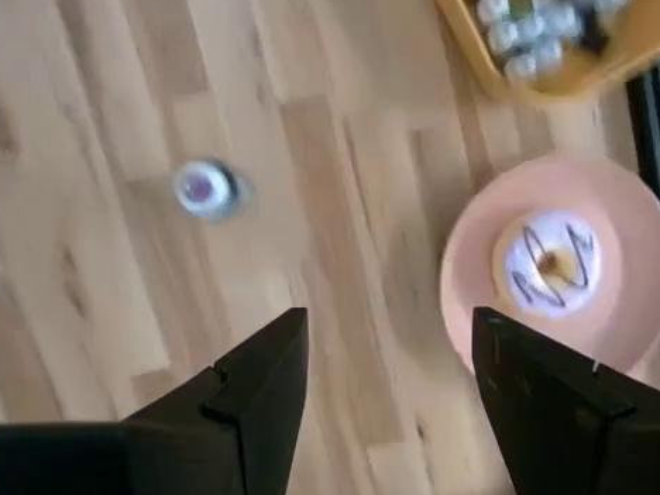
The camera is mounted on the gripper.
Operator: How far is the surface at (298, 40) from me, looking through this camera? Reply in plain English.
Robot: The depth is 337mm.
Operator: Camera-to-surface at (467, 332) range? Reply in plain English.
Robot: 351mm, roughly.
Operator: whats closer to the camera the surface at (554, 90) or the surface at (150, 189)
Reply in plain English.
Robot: It looks like the surface at (554, 90) is nearer.
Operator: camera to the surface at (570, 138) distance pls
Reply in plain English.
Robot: Roughly 355mm.
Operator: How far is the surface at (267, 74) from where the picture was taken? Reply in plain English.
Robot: Roughly 339mm.
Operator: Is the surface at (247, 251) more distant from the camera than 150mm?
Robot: Yes
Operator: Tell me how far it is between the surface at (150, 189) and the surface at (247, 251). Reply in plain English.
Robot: Just about 85mm.
